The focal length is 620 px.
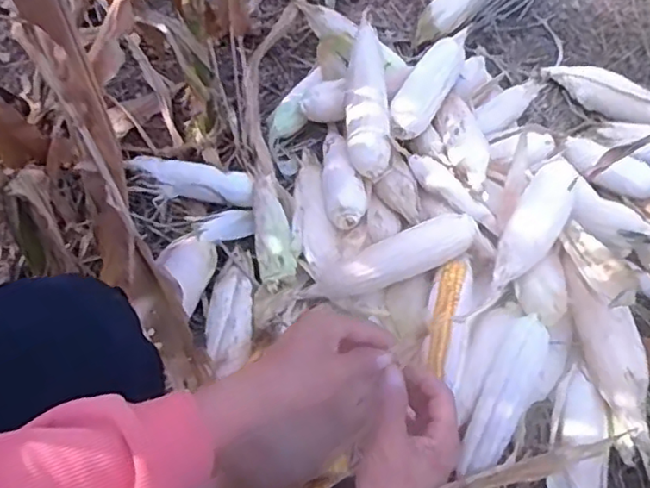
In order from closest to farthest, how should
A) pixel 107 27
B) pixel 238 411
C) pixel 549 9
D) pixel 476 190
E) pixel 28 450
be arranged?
1. pixel 28 450
2. pixel 238 411
3. pixel 107 27
4. pixel 476 190
5. pixel 549 9

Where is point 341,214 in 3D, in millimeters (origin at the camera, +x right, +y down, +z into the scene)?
(23, -41, 847)

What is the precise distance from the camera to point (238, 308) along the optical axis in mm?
829

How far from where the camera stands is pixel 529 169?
892mm

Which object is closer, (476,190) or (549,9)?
(476,190)

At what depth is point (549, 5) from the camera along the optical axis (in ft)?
3.983

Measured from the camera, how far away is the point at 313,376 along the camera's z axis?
0.433m

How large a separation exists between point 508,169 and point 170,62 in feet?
1.931

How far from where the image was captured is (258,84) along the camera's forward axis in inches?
40.68

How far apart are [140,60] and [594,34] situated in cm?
84.0

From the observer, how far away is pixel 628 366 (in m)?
0.741

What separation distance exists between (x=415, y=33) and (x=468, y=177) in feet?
1.110

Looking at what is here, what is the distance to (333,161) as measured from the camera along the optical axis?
2.989 ft

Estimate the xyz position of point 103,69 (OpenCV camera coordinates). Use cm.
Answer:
(-25.8, -20.3, 71.7)

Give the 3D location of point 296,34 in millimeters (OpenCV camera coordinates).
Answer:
(-51, -378, 1117)

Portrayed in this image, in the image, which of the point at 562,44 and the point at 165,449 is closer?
the point at 165,449

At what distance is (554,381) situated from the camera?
0.805 metres

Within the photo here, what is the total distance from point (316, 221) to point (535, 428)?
414mm

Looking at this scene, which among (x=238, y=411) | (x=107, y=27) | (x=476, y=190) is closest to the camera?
(x=238, y=411)

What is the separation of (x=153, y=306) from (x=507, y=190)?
51.8cm

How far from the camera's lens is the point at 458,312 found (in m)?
0.785

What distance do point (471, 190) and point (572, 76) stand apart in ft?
1.168

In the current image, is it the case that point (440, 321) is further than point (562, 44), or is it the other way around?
point (562, 44)
